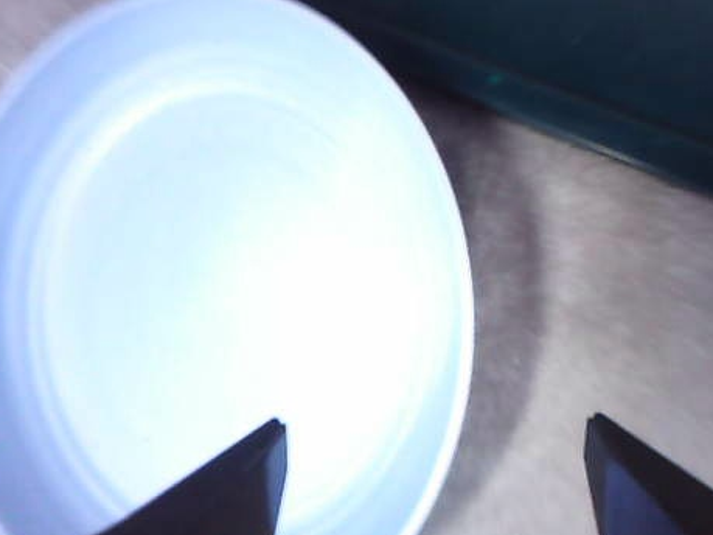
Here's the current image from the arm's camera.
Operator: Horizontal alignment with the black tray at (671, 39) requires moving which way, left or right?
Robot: right
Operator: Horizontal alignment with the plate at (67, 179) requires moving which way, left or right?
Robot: left
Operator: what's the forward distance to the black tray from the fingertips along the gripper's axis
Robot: 0.084 m
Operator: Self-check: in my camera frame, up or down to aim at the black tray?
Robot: up
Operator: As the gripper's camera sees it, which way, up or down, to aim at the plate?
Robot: up
